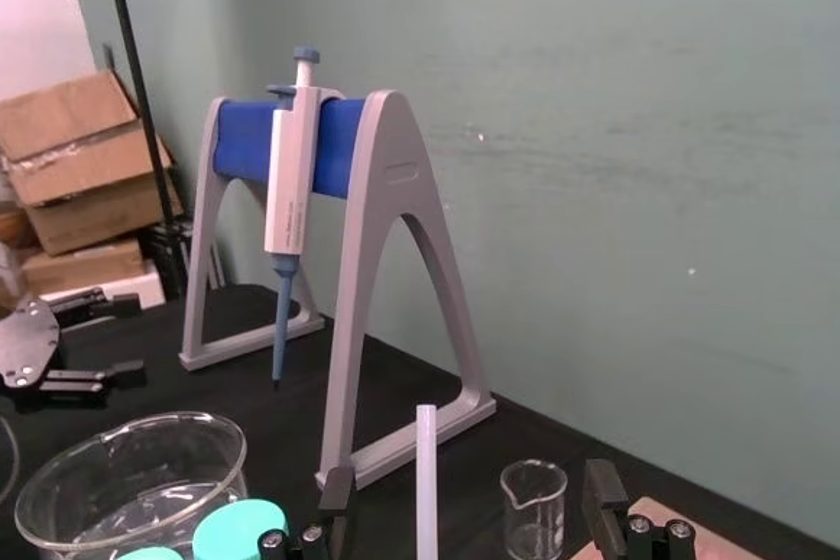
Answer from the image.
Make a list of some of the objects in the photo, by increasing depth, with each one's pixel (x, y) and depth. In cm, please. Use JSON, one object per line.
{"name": "gray blue pipette stand", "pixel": [391, 175], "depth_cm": 37.1}
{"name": "white plastic stick", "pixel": [304, 68], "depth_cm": 39.8}
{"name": "tube with turquoise cap", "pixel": [294, 139], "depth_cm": 39.9}
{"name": "cardboard box", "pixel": [42, 272], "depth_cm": 158.9}
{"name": "cardboard box", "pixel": [148, 287], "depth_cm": 159.4}

